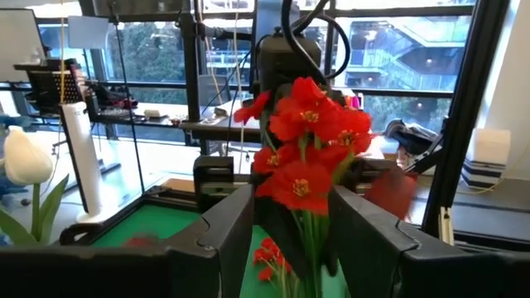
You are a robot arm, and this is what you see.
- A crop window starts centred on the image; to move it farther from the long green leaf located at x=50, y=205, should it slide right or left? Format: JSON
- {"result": "right"}
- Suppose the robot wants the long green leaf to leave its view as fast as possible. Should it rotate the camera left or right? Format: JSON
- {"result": "right"}
